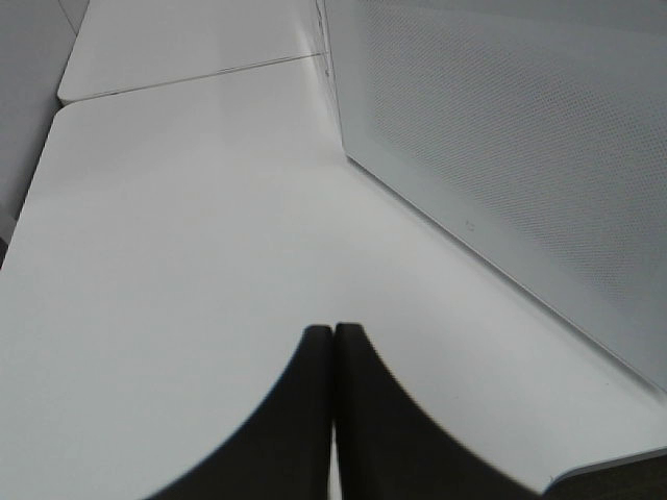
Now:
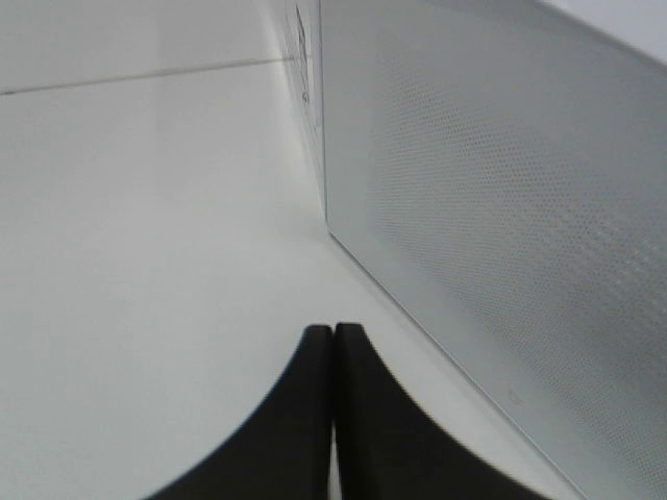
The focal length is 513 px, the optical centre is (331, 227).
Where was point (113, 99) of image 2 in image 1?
[187, 91]
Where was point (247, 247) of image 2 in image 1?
[286, 172]
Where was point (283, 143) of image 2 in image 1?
[312, 108]
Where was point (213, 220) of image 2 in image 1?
[261, 158]
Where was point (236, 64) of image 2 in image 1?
[276, 61]
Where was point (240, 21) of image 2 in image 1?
[279, 34]
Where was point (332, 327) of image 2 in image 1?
on the gripper
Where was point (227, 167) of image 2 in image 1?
[271, 125]
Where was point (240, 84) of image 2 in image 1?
[280, 74]
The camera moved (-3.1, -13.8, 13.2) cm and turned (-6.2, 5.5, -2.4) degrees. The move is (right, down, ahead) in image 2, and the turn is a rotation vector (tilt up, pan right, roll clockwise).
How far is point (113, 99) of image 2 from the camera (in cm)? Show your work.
Same point in image 1: (187, 91)
Lens distortion: small
With the camera's turn undone = (187, 91) rotated by (6.2, -5.5, 2.4) degrees = (133, 16)
Shift in y = 16 - 99 = -83 px
Pixels from centre = 16 - 227 = -211 px
Depth = (focal length × move down - pixels from centre × move ahead) / shift = (513 × (-13.8) - (-211) × 13.2) / (-83) = (-7079.4 - (-2785.2)) / (-83) = -4294.2 / (-83) = 51.7 cm
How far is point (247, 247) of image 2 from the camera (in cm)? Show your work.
Same point in image 1: (286, 172)
Lens distortion: small
With the camera's turn undone = (286, 172) rotated by (6.2, -5.5, 2.4) degrees = (238, 111)
Shift in y = 111 - 247 = -136 px
Pixels from centre = 111 - 227 = -116 px
Depth = (focal length × move down - pixels from centre × move ahead) / shift = (513 × (-13.8) - (-116) × 13.2) / (-136) = (-7079.4 - (-1531.2)) / (-136) = -5548.2 / (-136) = 40.8 cm
